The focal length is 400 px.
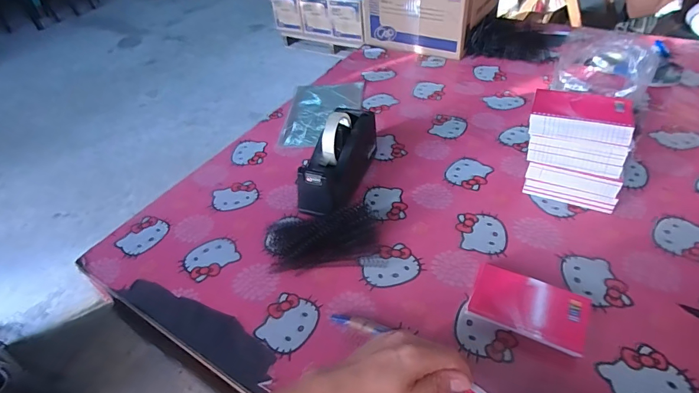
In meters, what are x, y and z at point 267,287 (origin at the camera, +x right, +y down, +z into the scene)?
(-0.118, 0.131, 0.571)

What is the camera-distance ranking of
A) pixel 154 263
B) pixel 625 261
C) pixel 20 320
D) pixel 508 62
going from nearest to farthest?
1. pixel 625 261
2. pixel 154 263
3. pixel 508 62
4. pixel 20 320

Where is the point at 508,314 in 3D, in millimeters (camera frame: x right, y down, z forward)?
(194, 144, 482)

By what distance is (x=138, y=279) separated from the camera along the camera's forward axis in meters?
0.606

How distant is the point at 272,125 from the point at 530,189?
55.1cm

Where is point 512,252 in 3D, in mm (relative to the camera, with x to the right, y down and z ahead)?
(239, 82, 580)

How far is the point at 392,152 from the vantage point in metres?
0.781

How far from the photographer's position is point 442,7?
3.273ft

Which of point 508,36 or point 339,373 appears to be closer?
point 339,373

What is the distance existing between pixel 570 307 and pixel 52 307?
2060mm

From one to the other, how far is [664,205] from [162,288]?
2.553 feet

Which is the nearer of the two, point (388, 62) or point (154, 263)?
point (154, 263)

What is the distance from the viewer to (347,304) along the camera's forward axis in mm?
542

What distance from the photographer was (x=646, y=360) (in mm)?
451

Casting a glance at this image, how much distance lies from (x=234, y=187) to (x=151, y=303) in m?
0.255

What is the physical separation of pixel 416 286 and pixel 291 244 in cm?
19.2

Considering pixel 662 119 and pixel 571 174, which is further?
pixel 662 119

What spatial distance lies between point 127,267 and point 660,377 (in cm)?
72.3

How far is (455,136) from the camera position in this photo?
80.5 cm

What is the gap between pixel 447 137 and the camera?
2.646 ft

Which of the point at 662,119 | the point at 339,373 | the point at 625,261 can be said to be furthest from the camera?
the point at 662,119

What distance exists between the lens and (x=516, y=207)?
643 mm

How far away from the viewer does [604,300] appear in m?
0.512
